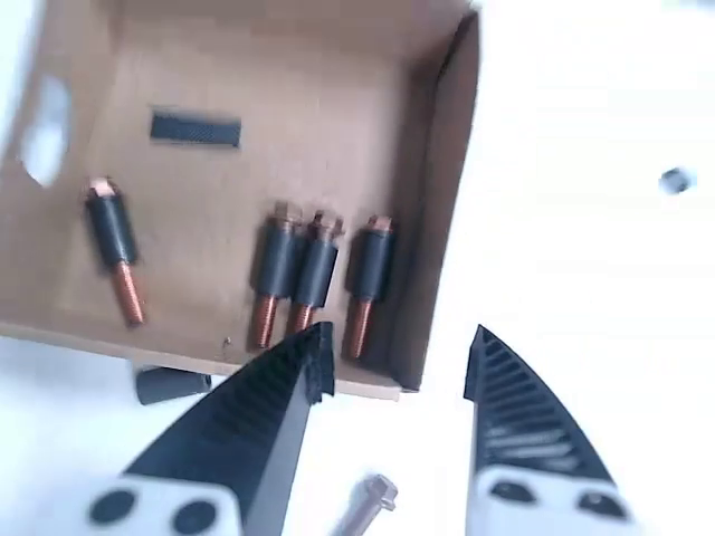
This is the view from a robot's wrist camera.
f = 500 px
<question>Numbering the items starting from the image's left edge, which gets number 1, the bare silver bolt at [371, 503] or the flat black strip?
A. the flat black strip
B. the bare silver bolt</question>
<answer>A</answer>
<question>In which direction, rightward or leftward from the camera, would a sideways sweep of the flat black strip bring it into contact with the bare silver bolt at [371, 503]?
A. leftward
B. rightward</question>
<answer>B</answer>
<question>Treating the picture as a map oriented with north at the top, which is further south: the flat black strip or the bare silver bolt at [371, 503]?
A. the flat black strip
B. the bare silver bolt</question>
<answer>B</answer>
